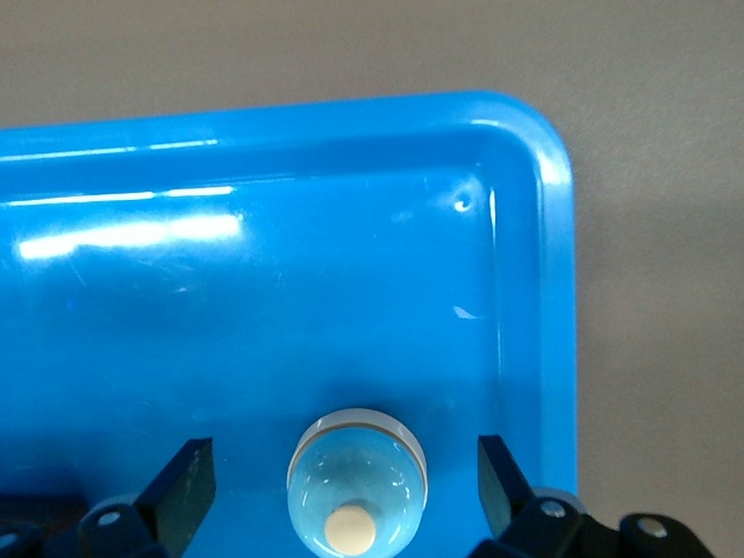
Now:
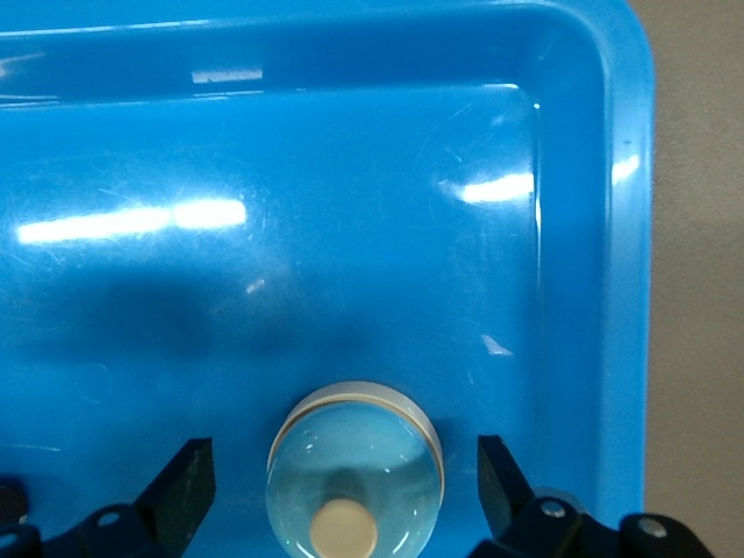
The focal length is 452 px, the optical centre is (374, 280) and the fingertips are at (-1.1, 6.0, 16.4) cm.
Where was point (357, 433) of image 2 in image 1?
[357, 452]
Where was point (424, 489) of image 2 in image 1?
[411, 493]
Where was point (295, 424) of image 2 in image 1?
[309, 446]
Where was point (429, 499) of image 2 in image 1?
[415, 500]
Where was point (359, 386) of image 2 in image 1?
[357, 412]
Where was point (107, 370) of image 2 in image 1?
[151, 406]
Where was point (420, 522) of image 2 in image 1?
[408, 518]
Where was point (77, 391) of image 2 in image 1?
[127, 425]
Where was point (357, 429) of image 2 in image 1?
[357, 449]
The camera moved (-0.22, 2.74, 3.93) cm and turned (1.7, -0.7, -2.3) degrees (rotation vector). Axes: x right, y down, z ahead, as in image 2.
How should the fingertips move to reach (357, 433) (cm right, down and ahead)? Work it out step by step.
Match in image 1: (357, 452)
Lens distortion: small
Corrected for the turn = (357, 452) rotated by (-1.7, 0.7, 2.3) degrees = (355, 467)
Parallax in y = 467 − 433 = 34 px
Pixels from centre = 467 − 280 = 187 px
Depth = (focal length × move down − pixels from centre × move ahead) / parallax = (452 × 2.74 − 187 × 3.93) / 34 = (1238.48 − 734.91) / 34 = 503.57 / 34 = 14.8 cm
Right of the camera = (x − centre x) × depth / focal length = (357 − 374) × 14.8 / 452 = -0.6 cm
Down from the camera = (y − centre y) × depth / focal length = (433 − 280) × 14.8 / 452 = 5.0 cm
From the fingertips = (right, down, depth) − fingertips = (-0.6, 5.0, 14.8) − (-1.1, 6.0, 16.4) = (0.5, -1.0, -1.6) cm
Would closing now pinch that exact spot? maybe
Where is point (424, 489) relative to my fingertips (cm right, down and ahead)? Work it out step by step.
Match in image 1: (411, 493)
Lens distortion: small
Corrected for the turn = (411, 493) rotated by (-1.7, 0.7, 2.3) degrees = (408, 511)
Parallax in y = 511 − 489 = 22 px
Pixels from centre = 511 − 280 = 231 px
Depth = (focal length × move down − pixels from centre × move ahead) / parallax = (452 × 2.74 − 231 × 3.93) / 22 = (1238.48 − 907.83) / 22 = 330.65 / 22 = 15.0 cm
Right of the camera = (x − centre x) × depth / focal length = (424 − 374) × 15.0 / 452 = 1.7 cm
Down from the camera = (y − centre y) × depth / focal length = (489 − 280) × 15.0 / 452 = 6.9 cm
From the fingertips = (right, down, depth) − fingertips = (1.7, 6.9, 15.0) − (-1.1, 6.0, 16.4) = (2.8, 0.9, -1.4) cm
Would closing now pinch that exact spot? maybe
